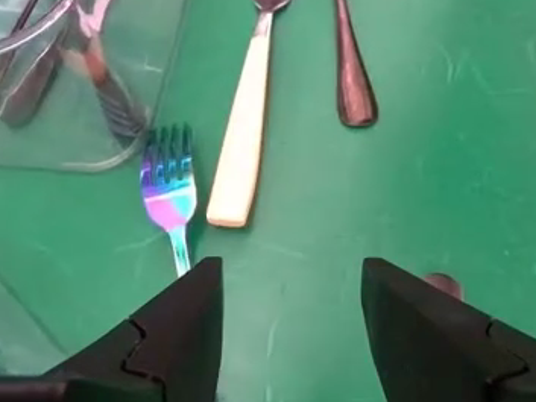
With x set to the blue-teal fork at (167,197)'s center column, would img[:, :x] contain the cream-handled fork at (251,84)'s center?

no

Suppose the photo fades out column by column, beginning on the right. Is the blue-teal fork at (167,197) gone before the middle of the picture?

no

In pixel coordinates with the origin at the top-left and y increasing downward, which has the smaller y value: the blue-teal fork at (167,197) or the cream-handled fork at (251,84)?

the cream-handled fork

